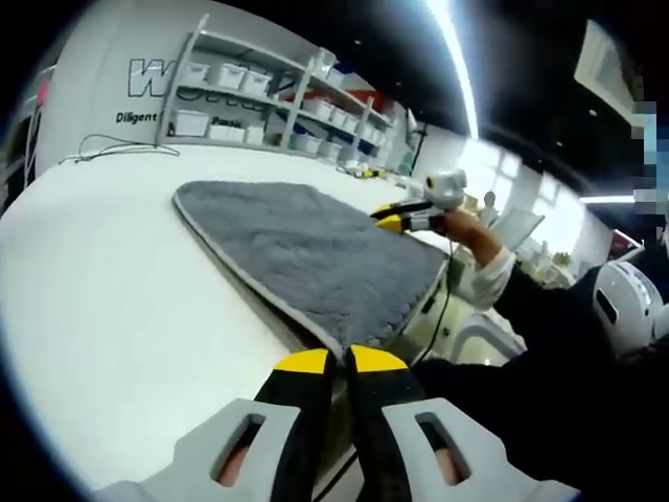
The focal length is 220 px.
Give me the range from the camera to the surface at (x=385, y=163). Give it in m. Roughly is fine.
5.19 m

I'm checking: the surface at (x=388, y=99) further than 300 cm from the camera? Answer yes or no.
yes

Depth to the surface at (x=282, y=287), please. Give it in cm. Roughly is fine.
16 cm

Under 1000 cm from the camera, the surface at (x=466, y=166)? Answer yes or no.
yes

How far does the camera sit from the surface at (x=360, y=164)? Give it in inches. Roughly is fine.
53 in

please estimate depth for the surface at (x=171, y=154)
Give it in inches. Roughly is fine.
22 in

